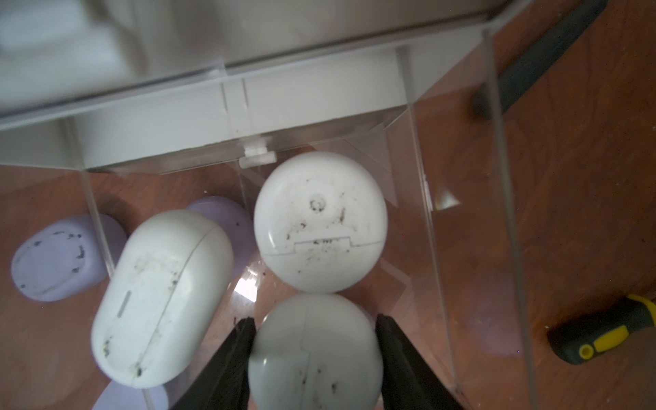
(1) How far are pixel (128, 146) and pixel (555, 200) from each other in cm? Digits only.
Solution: 24.1
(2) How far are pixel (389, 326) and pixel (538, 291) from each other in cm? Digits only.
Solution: 13.8
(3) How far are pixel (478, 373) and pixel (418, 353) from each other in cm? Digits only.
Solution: 13.0
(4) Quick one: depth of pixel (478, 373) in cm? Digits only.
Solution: 15.4
